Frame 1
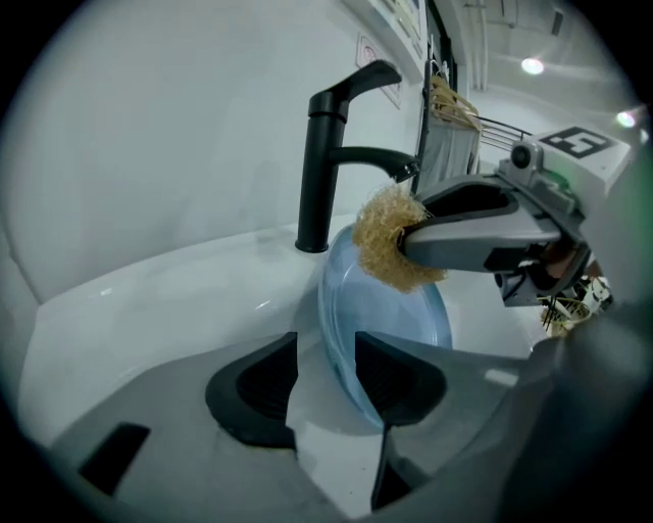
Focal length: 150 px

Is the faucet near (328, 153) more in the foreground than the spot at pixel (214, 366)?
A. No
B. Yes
A
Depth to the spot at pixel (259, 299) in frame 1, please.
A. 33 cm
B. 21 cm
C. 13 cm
C
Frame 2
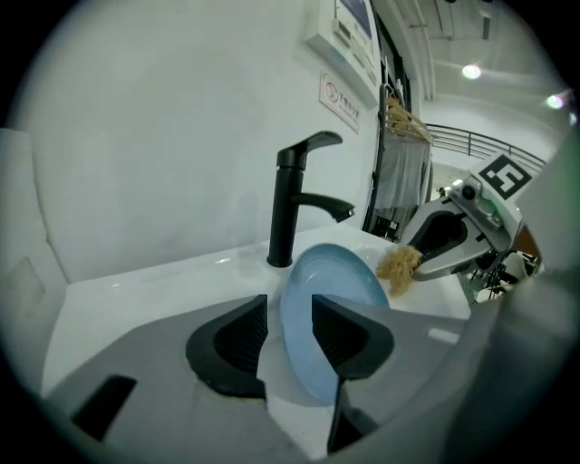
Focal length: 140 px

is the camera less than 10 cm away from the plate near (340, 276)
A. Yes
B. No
B
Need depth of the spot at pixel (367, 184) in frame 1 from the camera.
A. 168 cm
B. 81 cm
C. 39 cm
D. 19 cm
C
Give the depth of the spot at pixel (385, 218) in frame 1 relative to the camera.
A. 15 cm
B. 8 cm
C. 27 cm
B
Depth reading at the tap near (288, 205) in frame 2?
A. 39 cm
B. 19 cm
B
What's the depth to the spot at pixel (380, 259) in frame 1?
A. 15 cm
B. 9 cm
B
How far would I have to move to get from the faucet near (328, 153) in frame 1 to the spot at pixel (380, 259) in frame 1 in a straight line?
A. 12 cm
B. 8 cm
A
